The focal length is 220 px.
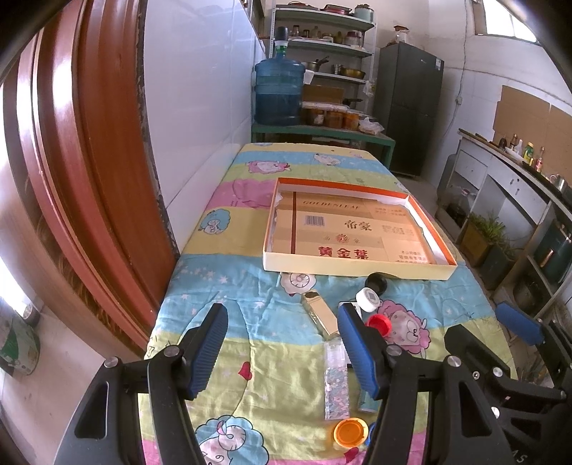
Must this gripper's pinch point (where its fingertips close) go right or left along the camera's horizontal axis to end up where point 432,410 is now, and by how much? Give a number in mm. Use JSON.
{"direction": "right", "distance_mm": 54}

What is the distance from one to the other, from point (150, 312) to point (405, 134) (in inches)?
94.35

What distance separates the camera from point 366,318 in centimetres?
23.3

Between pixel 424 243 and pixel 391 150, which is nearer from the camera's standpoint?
pixel 424 243

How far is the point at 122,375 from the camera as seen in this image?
0.185 feet

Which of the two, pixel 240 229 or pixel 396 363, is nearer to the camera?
pixel 396 363

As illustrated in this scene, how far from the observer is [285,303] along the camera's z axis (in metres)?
0.248

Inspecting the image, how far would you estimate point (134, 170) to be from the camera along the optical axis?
0.572 feet

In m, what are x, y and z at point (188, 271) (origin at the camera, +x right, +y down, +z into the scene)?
(-0.128, 0.029, 0.274)

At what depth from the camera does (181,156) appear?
27.5 centimetres

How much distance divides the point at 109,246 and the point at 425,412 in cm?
36.4

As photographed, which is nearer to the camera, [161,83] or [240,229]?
[161,83]

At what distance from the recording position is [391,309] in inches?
9.62

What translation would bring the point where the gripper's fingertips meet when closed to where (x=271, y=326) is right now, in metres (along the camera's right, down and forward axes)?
(-0.012, 0.047, 0.094)

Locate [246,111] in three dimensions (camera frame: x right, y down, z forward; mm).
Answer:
(-155, -583, 788)

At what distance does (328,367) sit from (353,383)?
0.109 ft

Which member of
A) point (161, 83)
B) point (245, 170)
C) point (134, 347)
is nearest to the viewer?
point (161, 83)

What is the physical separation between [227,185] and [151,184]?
0.880 ft

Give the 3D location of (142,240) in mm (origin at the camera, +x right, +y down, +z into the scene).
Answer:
(-156, -10, 207)

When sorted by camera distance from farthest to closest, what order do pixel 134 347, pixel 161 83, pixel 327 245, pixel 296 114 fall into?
pixel 296 114
pixel 134 347
pixel 327 245
pixel 161 83

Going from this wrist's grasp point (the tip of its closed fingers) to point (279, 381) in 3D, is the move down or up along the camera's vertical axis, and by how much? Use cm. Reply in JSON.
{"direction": "down", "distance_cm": 8.9}

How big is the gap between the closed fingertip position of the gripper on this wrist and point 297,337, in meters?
0.104

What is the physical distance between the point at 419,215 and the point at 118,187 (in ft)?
1.593

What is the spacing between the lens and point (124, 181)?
0.535ft

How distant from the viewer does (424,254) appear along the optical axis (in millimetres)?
322

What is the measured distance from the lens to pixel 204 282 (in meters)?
0.263

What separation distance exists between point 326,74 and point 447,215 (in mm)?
1655
